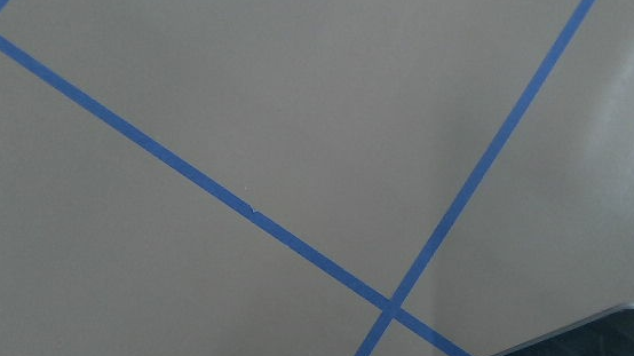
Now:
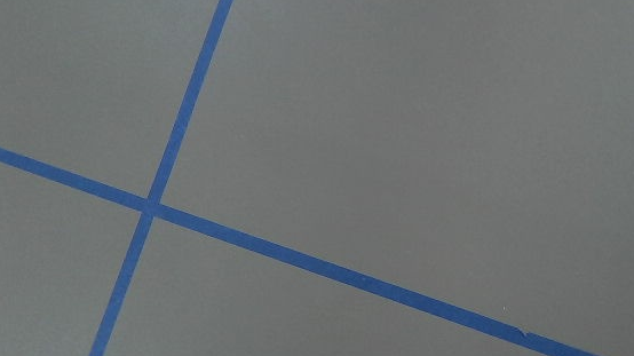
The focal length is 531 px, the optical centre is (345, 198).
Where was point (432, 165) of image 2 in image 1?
[226, 65]
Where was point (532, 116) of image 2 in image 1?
[315, 52]
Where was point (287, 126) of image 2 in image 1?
out of view
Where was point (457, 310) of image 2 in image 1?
[208, 181]
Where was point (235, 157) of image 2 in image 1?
[66, 9]
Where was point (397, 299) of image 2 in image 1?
[164, 160]
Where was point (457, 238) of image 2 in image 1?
[227, 126]
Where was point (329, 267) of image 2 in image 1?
[116, 120]
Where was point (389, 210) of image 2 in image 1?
[181, 89]
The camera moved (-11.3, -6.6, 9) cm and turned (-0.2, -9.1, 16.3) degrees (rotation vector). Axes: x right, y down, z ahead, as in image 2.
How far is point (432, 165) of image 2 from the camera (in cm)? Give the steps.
In image 1: (226, 65)
Lens distortion: small
Corrected for the turn = (226, 65) rotated by (0.2, 9.1, -16.3) degrees = (279, 93)
Shift in x = 279 - 432 = -153 px
Pixels from centre = 279 - 345 = -66 px
Depth = (focal length · move right - pixels from centre · move ahead) / shift = (531 · (-11.3) - (-66) · 9) / (-153) = (-6000.3 - (-594)) / (-153) = -5406.3 / (-153) = 35.3 cm
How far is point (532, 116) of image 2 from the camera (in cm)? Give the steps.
In image 1: (315, 52)
Lens distortion: small
Corrected for the turn = (315, 52) rotated by (0.2, 9.1, -16.3) degrees = (358, 53)
Shift in x = 358 - 532 = -174 px
Pixels from centre = 358 - 345 = 13 px
Depth = (focal length · move right - pixels from centre · move ahead) / shift = (531 · (-11.3) - 13 · 9) / (-174) = (-6000.3 - 117) / (-174) = -6117.3 / (-174) = 35.2 cm
